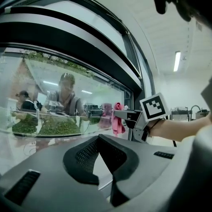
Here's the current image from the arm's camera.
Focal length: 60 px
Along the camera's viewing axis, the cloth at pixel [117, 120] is ten inches out.
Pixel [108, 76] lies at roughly eleven inches from the camera.
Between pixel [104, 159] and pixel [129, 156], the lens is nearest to pixel [129, 156].
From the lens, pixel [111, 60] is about eight inches away.
